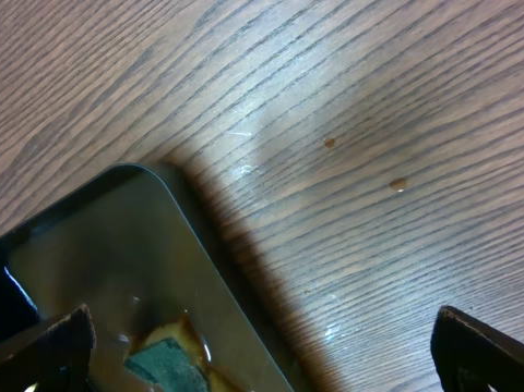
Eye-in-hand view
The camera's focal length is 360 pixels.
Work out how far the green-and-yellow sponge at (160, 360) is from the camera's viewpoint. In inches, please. 9.6 inches
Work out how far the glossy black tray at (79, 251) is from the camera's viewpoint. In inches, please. 10.3 inches
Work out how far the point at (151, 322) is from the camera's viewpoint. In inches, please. 10.6 inches
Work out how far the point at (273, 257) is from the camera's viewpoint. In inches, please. 9.5 inches
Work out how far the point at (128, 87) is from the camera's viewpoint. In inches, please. 8.9 inches
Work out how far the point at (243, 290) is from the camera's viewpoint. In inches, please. 9.5 inches
